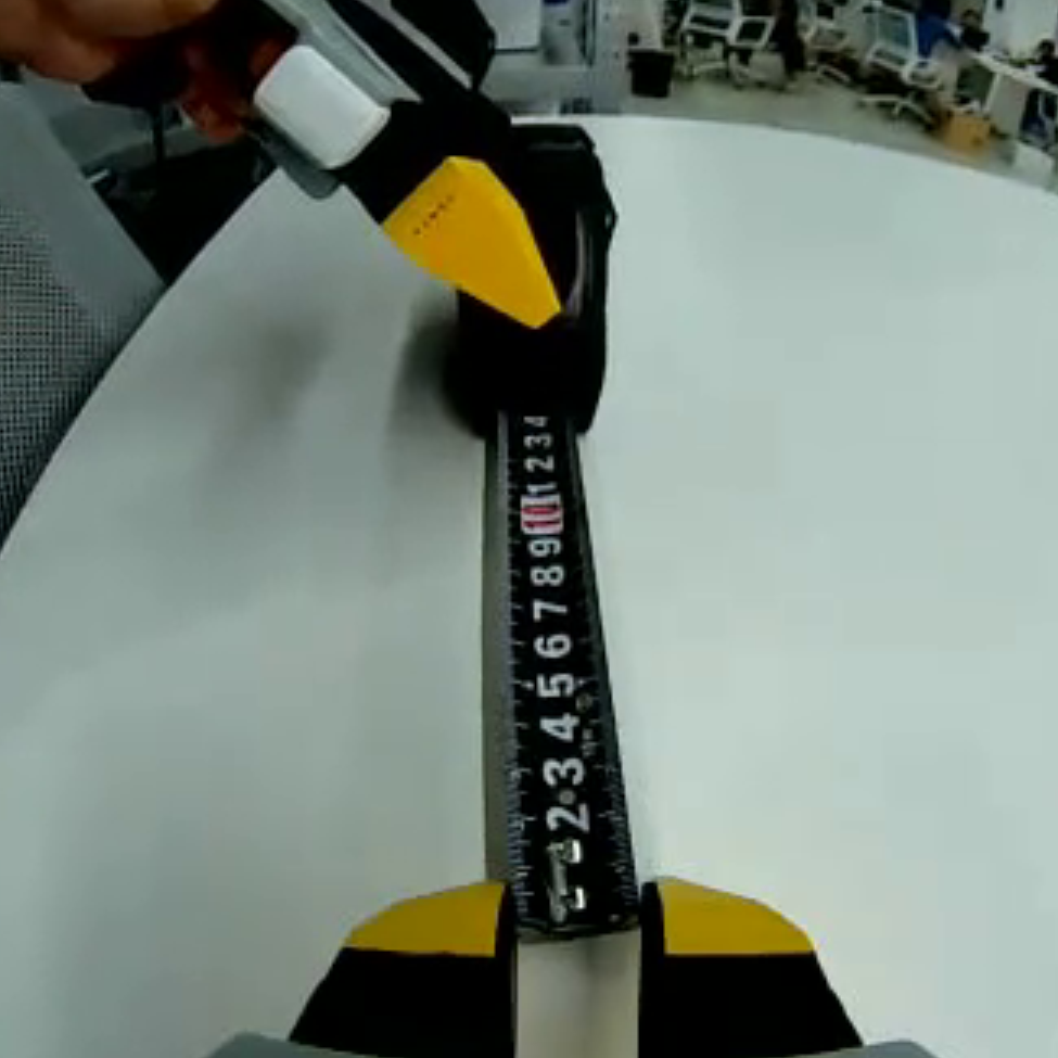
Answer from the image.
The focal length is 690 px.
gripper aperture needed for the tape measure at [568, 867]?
2.5 cm.
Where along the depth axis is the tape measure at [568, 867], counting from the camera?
11.3 cm.
